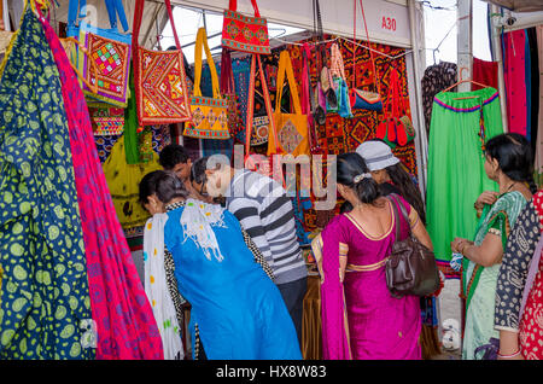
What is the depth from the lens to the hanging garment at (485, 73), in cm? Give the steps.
Edges: (476, 57), (476, 89)
Physical size across the line of sight: about 27.5 cm
Size in the image = 89 - 57 = 32 px
Focal length: about 460 px
Depth = focal length * physical size / size in the image = 460 * 27.5 / 32 = 395.3 cm
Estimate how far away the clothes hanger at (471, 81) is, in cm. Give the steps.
Edges: (442, 90), (494, 87)
Physical size across the line of sight: about 40.1 cm
Size in the image = sqrt((494 - 442)^2 + (90 - 87)^2) = 52 px
Depth = focal length * physical size / size in the image = 460 * 40.1 / 52 = 354.7 cm
